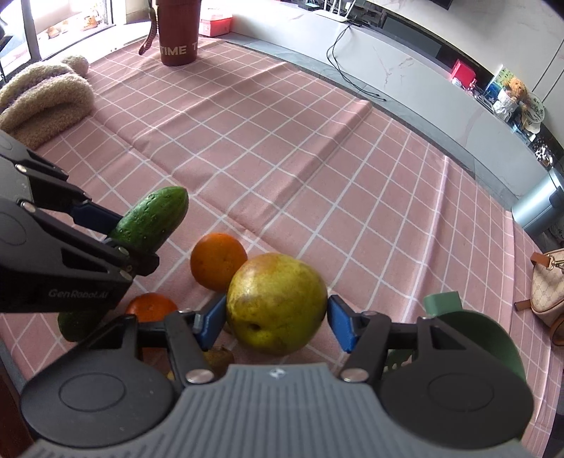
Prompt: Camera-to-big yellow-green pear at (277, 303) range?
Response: around 4.4 inches

